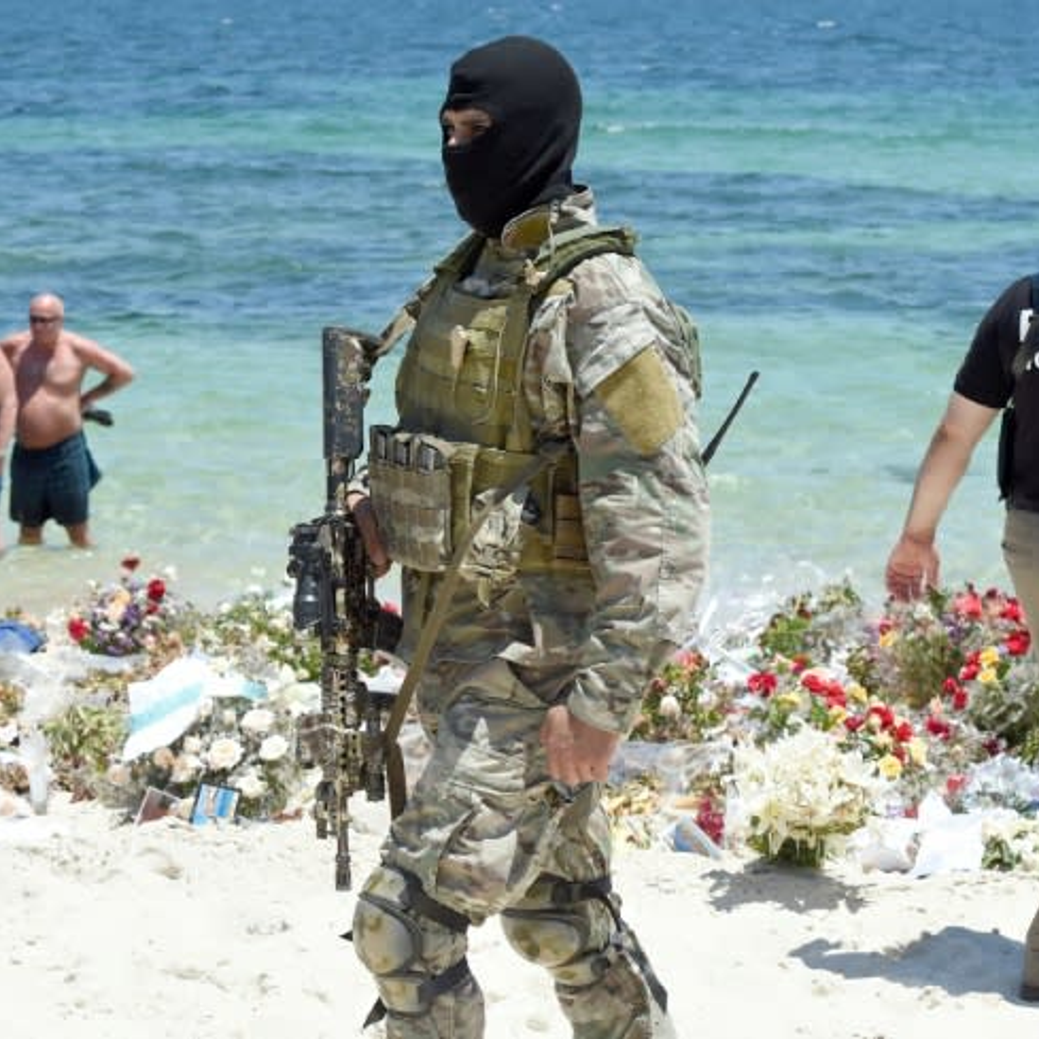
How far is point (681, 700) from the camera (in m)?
6.719
